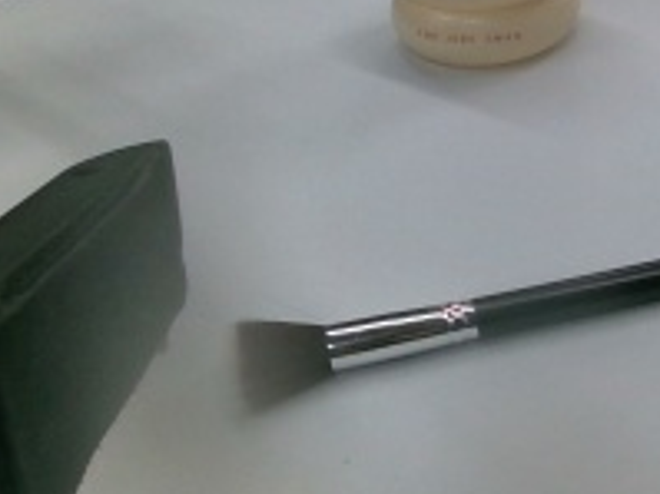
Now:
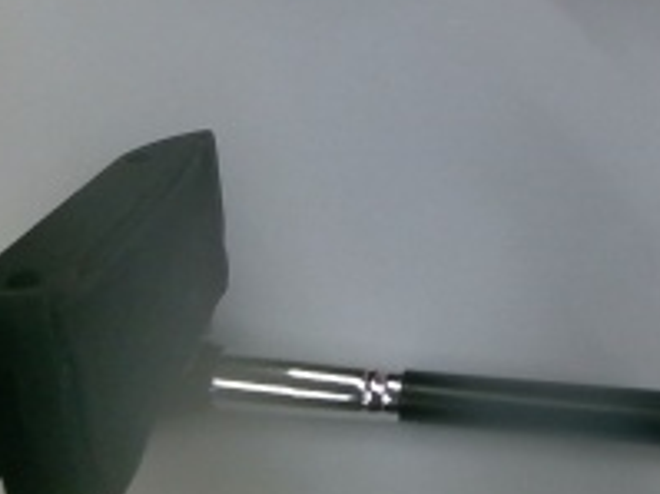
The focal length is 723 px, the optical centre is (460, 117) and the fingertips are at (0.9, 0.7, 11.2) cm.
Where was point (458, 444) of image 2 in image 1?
[524, 341]
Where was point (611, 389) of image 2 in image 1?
[618, 270]
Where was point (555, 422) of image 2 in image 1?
[588, 296]
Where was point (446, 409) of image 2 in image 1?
[508, 314]
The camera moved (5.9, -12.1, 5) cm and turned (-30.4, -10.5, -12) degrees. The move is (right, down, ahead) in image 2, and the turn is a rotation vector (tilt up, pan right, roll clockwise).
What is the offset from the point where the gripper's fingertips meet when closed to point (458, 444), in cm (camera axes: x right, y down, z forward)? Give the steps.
In image 1: (524, 341)
Lens distortion: small
Without the rotation = (524, 341) rotated by (30.4, 10.5, 12) degrees = (652, -27)
Disparity in y = -27 - 444 = -471 px
Pixels from centre = -27 - 117 = -144 px
Depth = (focal length * move down - pixels from centre * move ahead) / disparity = (723 * (-12.1) - (-144) * 5) / (-471) = (-8748.3 - (-720)) / (-471) = -8028.3 / (-471) = 17.0 cm
Right of the camera = (x - centre x) * depth / focal length = (458 - 460) * 17.0 / 723 = 0.0 cm
Down from the camera = (y - centre y) * depth / focal length = (444 - 117) * 17.0 / 723 = 7.7 cm
From the fingertips = (right, down, depth) - fingertips = (0.0, 7.7, 17.0) - (0.9, 0.7, 11.2) = (-0.9, 7.0, 5.8) cm
Would the fingertips close on that exact spot? no
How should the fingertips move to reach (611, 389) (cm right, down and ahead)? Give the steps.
In image 1: (618, 270)
Lens distortion: small
Without the rotation = (618, 270) rotated by (30.4, 10.5, 12) degrees = (775, -77)
Disparity in y = -77 - 389 = -466 px
Pixels from centre = -77 - 117 = -194 px
Depth = (focal length * move down - pixels from centre * move ahead) / disparity = (723 * (-12.1) - (-194) * 5) / (-466) = (-8748.3 - (-970)) / (-466) = -7778.3 / (-466) = 16.7 cm
Right of the camera = (x - centre x) * depth / focal length = (611 - 460) * 16.7 / 723 = 3.5 cm
Down from the camera = (y - centre y) * depth / focal length = (389 - 117) * 16.7 / 723 = 6.3 cm
From the fingertips = (right, down, depth) - fingertips = (3.5, 6.3, 16.7) - (0.9, 0.7, 11.2) = (2.6, 5.6, 5.5) cm
Would the fingertips close on that exact spot? no
